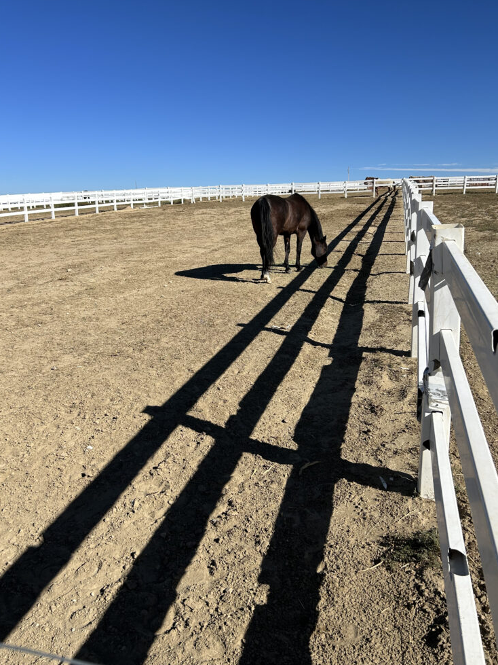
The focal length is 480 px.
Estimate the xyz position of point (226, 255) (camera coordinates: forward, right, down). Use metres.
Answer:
(12.03, -0.58, -1.95)

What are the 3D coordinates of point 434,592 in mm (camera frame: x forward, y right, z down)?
(2121, 824, 1153)

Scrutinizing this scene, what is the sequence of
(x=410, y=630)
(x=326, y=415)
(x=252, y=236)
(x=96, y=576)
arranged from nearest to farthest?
(x=410, y=630)
(x=96, y=576)
(x=326, y=415)
(x=252, y=236)

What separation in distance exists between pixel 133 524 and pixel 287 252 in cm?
782

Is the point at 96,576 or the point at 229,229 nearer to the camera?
the point at 96,576

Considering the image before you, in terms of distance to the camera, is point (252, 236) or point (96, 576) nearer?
point (96, 576)

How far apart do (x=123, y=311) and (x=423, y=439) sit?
17.4ft

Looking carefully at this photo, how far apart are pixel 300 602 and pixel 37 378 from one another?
348 cm

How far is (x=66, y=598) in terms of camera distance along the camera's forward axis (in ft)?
7.27

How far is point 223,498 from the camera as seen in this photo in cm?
287

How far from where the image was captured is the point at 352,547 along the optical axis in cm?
243

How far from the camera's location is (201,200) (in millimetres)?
38257

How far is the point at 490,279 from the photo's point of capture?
7.79 metres

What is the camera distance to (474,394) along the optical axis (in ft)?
13.0

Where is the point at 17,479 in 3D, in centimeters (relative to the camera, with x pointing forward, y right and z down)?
(309, -150, 95)

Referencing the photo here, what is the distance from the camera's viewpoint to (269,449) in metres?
3.37

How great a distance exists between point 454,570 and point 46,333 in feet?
18.4

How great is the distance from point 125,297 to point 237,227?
1169cm

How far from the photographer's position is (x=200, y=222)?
2104 centimetres

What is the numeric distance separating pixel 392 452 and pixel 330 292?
15.9 feet

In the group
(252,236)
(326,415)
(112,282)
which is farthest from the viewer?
(252,236)

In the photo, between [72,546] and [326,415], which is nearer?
[72,546]

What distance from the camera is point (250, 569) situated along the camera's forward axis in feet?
7.68
